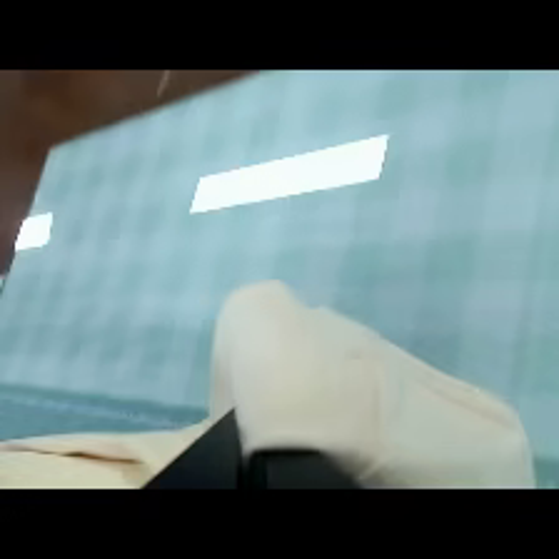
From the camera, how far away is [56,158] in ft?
2.72

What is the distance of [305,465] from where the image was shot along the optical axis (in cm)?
14.4
